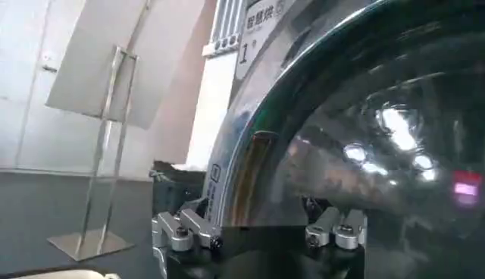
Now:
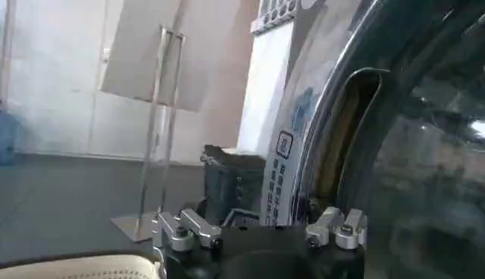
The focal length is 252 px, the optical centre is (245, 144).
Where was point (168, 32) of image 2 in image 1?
[122, 52]
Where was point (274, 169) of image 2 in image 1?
[209, 189]
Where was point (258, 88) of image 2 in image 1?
[209, 107]
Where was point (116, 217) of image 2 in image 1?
[54, 237]
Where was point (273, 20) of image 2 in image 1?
[223, 47]
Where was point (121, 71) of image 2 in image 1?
[70, 87]
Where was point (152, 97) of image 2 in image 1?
[102, 113]
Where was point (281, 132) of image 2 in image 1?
[213, 164]
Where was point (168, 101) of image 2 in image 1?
[119, 117]
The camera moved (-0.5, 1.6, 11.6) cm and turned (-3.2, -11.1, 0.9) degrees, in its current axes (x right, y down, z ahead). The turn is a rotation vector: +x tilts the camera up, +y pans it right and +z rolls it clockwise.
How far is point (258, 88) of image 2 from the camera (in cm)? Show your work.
Same point in image 1: (209, 107)
Lens distortion: small
With the camera's turn undone = (209, 107) rotated by (3.2, 11.1, -0.9) degrees = (257, 93)
Disparity in y = 93 - 88 = 5 px, too small to triangulate
Estimated depth ≈ 194.3 cm
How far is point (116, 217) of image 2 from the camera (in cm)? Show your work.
Same point in image 1: (54, 237)
Lens distortion: small
With the camera's turn undone = (54, 237) rotated by (3.2, 11.1, -0.9) degrees = (125, 214)
Disparity in x = 125 - 116 = 9 px, too small to triangulate
Estimated depth ≈ 140.8 cm
